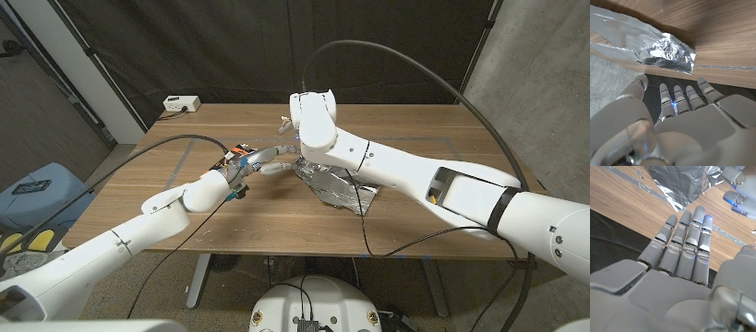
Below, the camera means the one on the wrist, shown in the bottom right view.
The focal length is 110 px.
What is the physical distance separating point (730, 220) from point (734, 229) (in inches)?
1.41

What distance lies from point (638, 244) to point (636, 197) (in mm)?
211

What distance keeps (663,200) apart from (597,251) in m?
0.35

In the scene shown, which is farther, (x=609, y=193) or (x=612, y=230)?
(x=612, y=230)

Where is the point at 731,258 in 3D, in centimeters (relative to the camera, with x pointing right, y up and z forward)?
(24.5, -3.5, 43.5)

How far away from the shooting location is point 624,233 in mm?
545

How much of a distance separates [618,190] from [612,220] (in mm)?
208

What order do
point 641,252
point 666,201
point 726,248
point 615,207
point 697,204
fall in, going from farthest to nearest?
1. point 641,252
2. point 615,207
3. point 726,248
4. point 666,201
5. point 697,204

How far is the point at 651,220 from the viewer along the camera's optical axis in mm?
445

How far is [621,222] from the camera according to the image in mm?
538

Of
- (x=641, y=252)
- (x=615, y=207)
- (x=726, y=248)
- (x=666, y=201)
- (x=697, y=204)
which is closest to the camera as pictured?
(x=697, y=204)

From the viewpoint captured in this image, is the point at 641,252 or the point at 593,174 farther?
the point at 641,252

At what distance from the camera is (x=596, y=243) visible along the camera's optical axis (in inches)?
20.26

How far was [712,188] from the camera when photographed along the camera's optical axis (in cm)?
25.3

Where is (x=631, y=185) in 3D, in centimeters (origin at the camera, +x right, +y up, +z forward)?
(-11.6, 16.8, 34.7)

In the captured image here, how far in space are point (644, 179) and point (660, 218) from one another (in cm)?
12.9

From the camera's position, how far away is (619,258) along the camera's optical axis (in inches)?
19.84

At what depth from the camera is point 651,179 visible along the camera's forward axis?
0.994ft

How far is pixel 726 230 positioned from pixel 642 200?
28.0 cm

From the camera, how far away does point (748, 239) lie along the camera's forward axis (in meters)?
0.32

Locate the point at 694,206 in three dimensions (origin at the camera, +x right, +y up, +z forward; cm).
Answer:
(6.4, 11.0, 31.2)

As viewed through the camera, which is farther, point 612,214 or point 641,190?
point 612,214

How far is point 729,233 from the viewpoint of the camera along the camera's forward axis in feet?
1.10
